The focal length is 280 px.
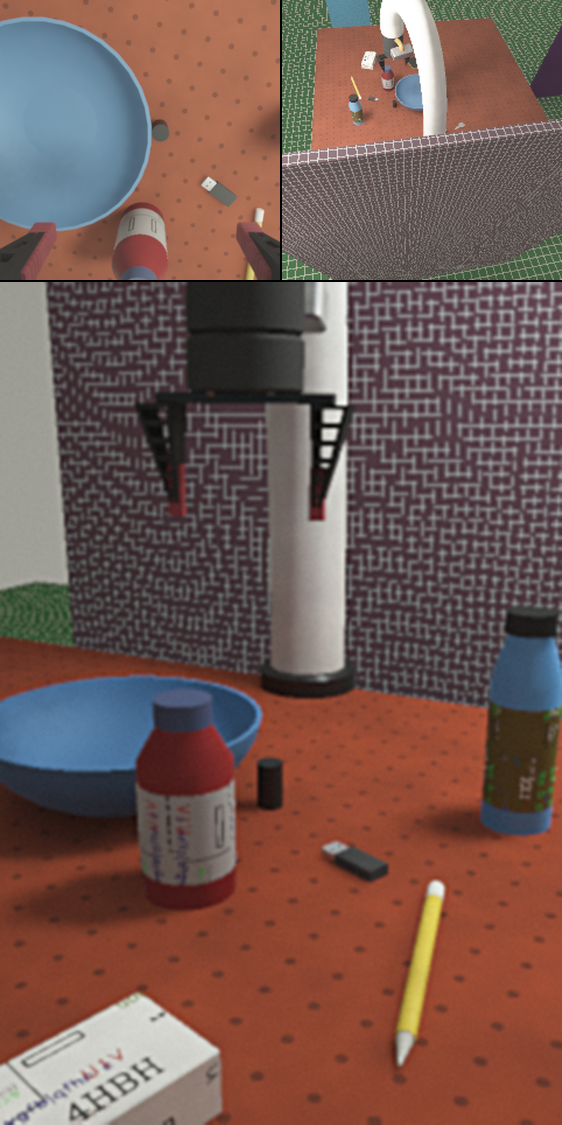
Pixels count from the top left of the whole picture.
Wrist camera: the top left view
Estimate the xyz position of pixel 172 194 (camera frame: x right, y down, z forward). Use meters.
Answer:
(0.037, 0.061, 0.313)

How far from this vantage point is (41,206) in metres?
0.289

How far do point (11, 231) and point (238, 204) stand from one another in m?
0.262

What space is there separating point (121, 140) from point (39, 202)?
10.6cm

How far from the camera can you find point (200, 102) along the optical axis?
0.944 feet

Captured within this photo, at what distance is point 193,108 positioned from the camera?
0.289 meters

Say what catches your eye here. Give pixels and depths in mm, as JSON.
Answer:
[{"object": "bowl", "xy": [42, 123], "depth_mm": 295}, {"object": "USB stick", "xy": [219, 191], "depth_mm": 302}, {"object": "cap", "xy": [160, 130], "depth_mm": 265}, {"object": "bottle", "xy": [140, 244], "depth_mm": 242}]

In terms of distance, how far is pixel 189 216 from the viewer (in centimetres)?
31.8

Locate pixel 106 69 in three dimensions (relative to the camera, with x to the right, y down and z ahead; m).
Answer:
(-0.031, -0.065, 0.261)

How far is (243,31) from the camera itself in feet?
0.886

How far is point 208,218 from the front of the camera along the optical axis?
12.52 inches

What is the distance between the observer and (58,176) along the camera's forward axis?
0.997ft

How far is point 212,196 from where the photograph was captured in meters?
0.311
